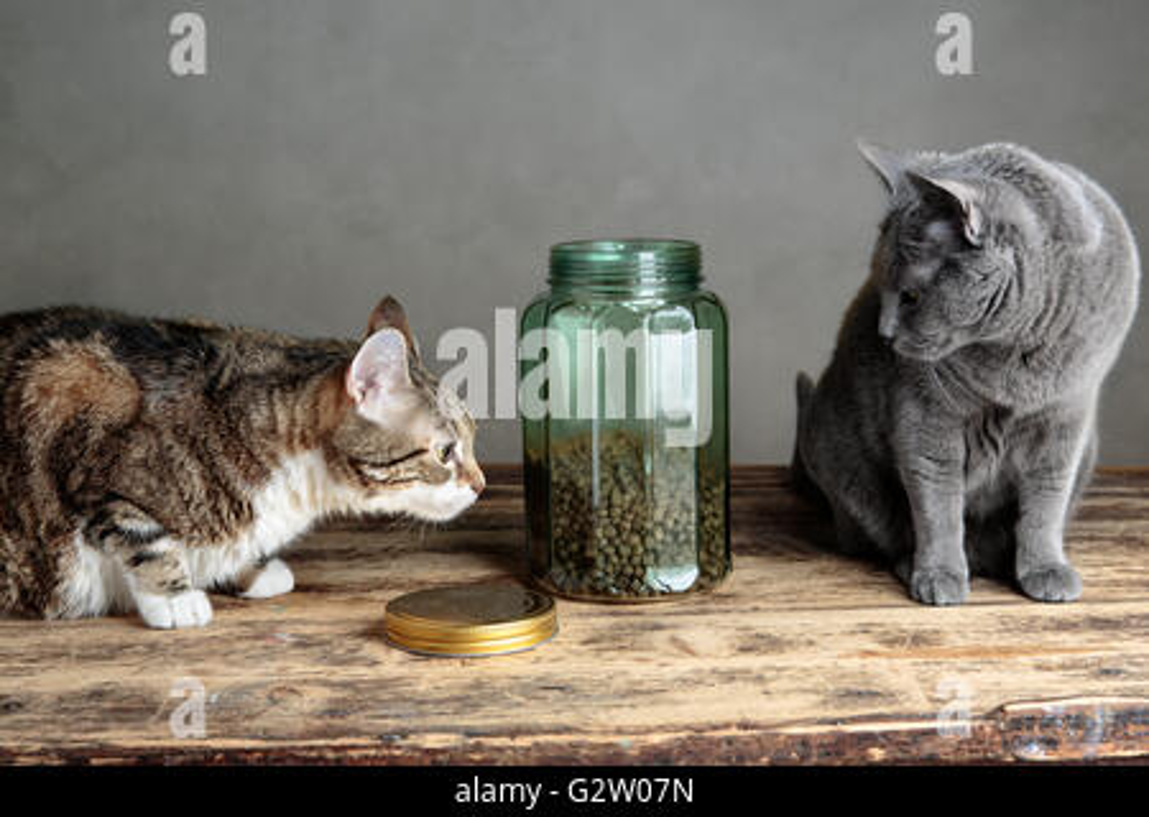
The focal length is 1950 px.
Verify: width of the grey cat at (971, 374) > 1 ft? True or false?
false

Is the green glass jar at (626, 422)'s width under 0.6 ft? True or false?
true

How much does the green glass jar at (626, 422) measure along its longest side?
0.8 ft

